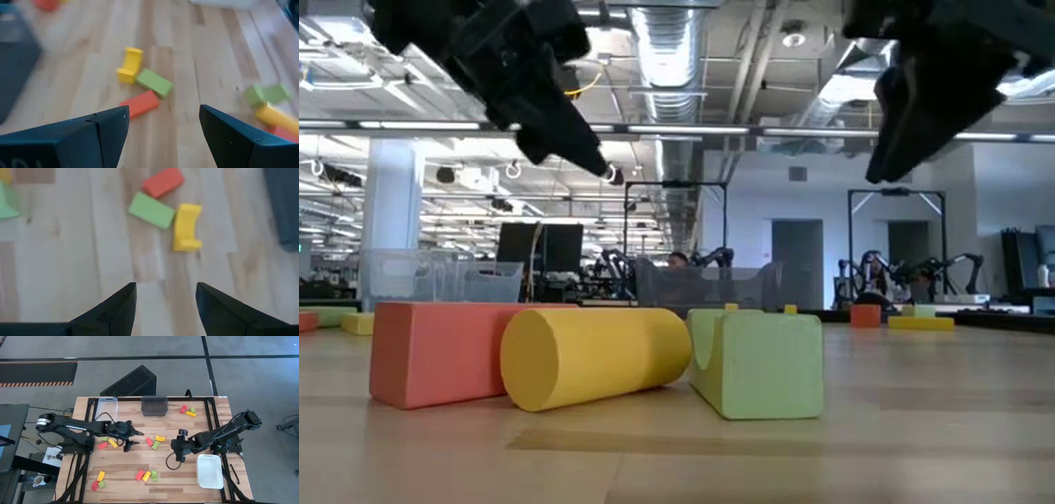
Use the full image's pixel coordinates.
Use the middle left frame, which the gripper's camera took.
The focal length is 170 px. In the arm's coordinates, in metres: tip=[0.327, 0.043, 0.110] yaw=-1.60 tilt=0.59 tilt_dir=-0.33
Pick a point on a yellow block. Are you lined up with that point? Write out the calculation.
Yellow block: pixel (186, 226)
Where the gripper would land: (141, 293)
Offset right in the image ≈ 0.059 m
Offset up in the image ≈ 0.094 m
Image right, in the arm's axes = (cos(yaw), sin(yaw)) = (cos(-1.60), sin(-1.60)) = (-0.029, -1.000)
Image up, in the arm's axes = (-sin(yaw), cos(yaw)) = (1.000, -0.029)
Move = offset right * image right + offset up * image up = 0.059 * (-0.029, -1.000) + 0.094 * (1.000, -0.029) = (0.092, -0.062) m
Goal = tip + move = (0.327, 0.043) + (0.092, -0.062) = (0.419, -0.019) m
Length of the move = sqrt(0.092^2 + (-0.062)^2) = 0.111 m
Lined up (within 0.02 m)? 0.111 >= 0.02, so no
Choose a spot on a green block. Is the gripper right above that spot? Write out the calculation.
Green block: pixel (151, 210)
Where the gripper would land: (141, 293)
Offset right in the image ≈ 0.009 m
Offset up in the image ≈ 0.113 m
Image right, in the arm's axes = (cos(yaw), sin(yaw)) = (cos(-1.60), sin(-1.60)) = (-0.029, -1.000)
Image up, in the arm's axes = (-sin(yaw), cos(yaw)) = (1.000, -0.029)
Move = offset right * image right + offset up * image up = 0.009 * (-0.029, -1.000) + 0.113 * (1.000, -0.029) = (0.113, -0.012) m
Goal = tip + move = (0.327, 0.043) + (0.113, -0.012) = (0.440, 0.031) m
Length of the move = sqrt(0.113^2 + (-0.012)^2) = 0.114 m
Lined up (within 0.02 m)? 0.114 >= 0.02, so no
